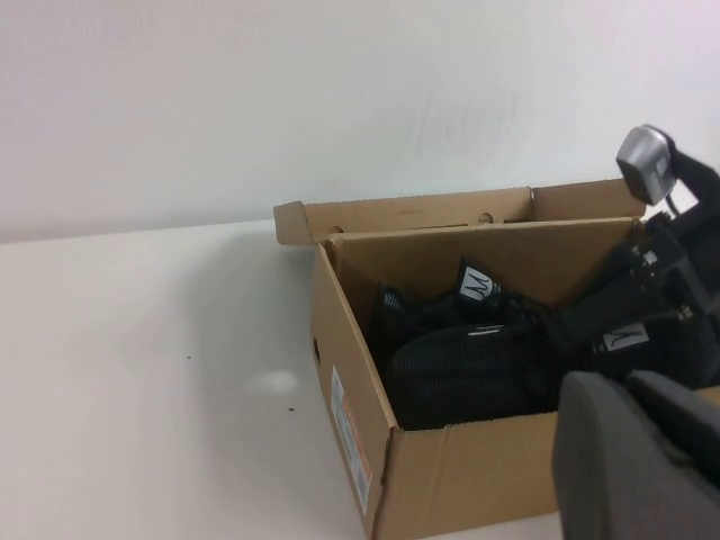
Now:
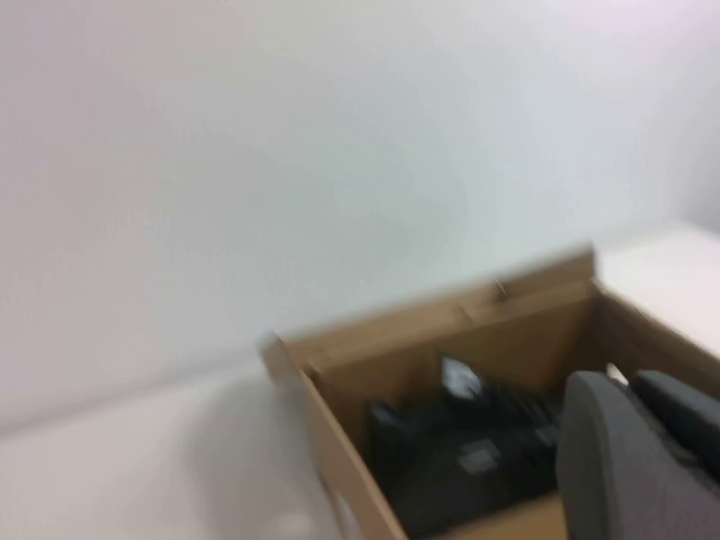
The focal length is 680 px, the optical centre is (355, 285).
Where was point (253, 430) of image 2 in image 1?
[254, 286]
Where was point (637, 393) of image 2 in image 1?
on the gripper
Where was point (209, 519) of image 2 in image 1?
[199, 363]
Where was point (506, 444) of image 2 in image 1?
[507, 354]
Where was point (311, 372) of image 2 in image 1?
[327, 244]
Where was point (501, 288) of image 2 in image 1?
[529, 196]
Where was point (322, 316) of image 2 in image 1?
[341, 187]
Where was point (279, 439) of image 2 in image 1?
[278, 301]
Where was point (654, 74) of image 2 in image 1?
out of view
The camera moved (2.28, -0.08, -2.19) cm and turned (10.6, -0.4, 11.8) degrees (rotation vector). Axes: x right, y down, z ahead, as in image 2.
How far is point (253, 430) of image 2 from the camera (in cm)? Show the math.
Same point in image 1: (254, 286)
Lens distortion: small
Without the rotation = (254, 286) rotated by (-10.6, 0.4, -11.8) degrees = (272, 433)
Parallax in x = 272 - 253 = 19 px
Pixels from centre = 272 - 355 = -83 px
Depth = (focal length · move right - pixels from centre · move ahead) / parallax = (680 · 2.28 - (-83) · (-2.19)) / 19 = (1550.4 - 181.77) / 19 = 1368.63 / 19 = 72.0 cm
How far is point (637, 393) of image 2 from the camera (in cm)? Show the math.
Same point in image 1: it moves with the camera, so can't triangulate
Depth by eye ≈ 10.2 cm
